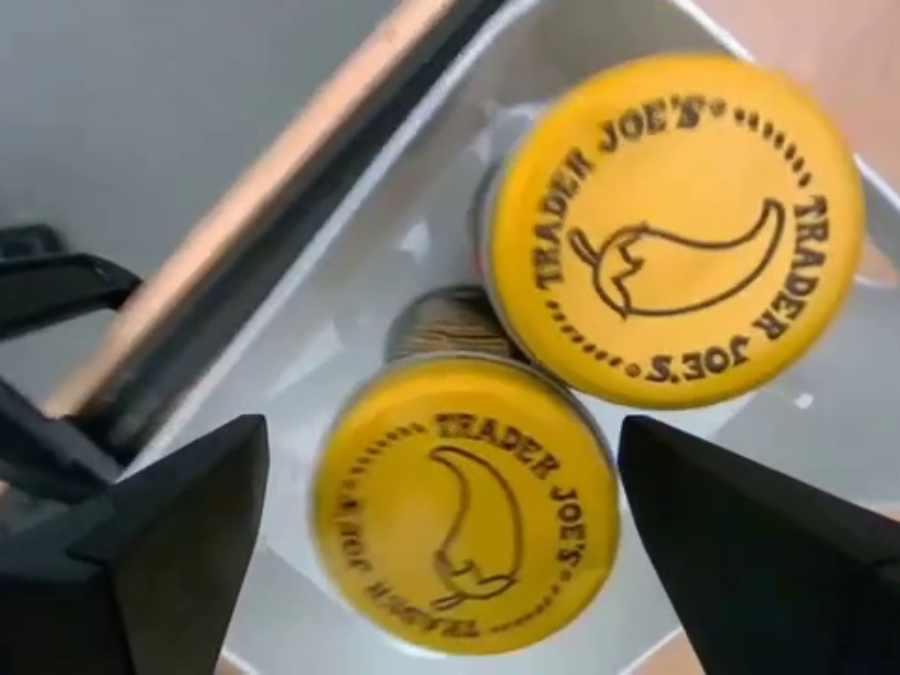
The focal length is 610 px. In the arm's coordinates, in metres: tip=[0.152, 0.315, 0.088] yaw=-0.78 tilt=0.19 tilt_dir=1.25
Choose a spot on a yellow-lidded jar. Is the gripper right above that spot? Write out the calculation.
Yellow-lidded jar: pixel (465, 505)
Spot straight below the gripper: (447, 449)
Gap right in the image ~ 0.003 m
Gap up in the image ~ -0.001 m
Image right, in the arm's axes = (cos(yaw), sin(yaw)) = (cos(-0.78), sin(-0.78)) = (0.711, -0.703)
Image up, in the arm's axes = (-sin(yaw), cos(yaw)) = (0.703, 0.711)
Move = gap right * image right + gap up * image up = 0.003 * (0.711, -0.703) + (-0.001) * (0.703, 0.711) = (0.001, -0.003) m
New position = tip + move = (0.152, 0.315) + (0.001, -0.003) = (0.153, 0.312) m
Distance to move = sqrt(0.001**2 + (-0.003)**2) = 0.003 m
Lined up (within 0.02 m)? 0.003 < 0.02, so yes
